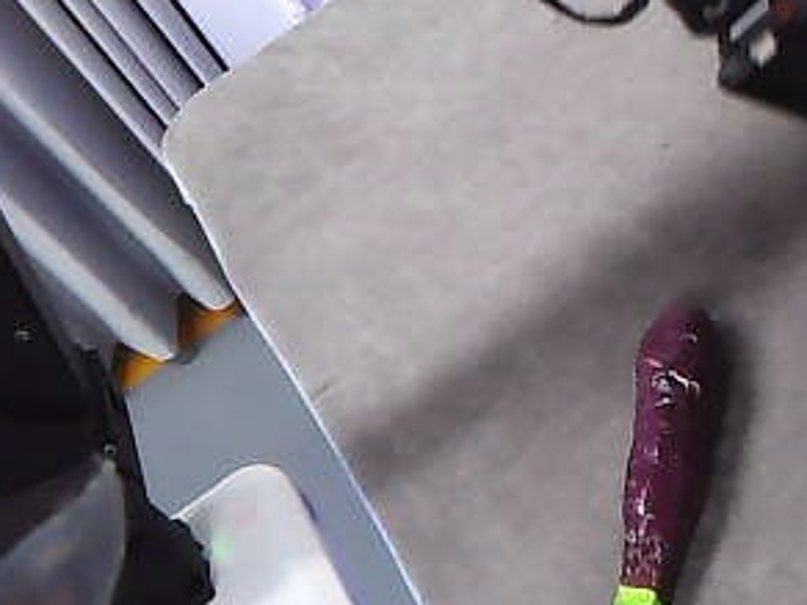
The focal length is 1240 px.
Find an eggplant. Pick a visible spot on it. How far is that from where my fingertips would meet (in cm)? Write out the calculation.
Where the fingertips would meet: at (576, 549), depth ≈ 12.3 cm
Eggplant: at (661, 471), depth ≈ 55.8 cm
Forward = object depth - fingertip depth = 55.8 - 12.3 = 43.5 cm
Right of the fingertips ≈ 4.2 cm
Down from the fingertips ≈ 7.0 cm
Straight-line distance = sqrt(forward^2 + right^2 + down^2) = sqrt(43.5^2 + 4.2^2 + 7.0^2) = 44.3 cm
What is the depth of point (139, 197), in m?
1.711
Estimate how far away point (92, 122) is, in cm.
162.3
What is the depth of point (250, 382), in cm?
178.2
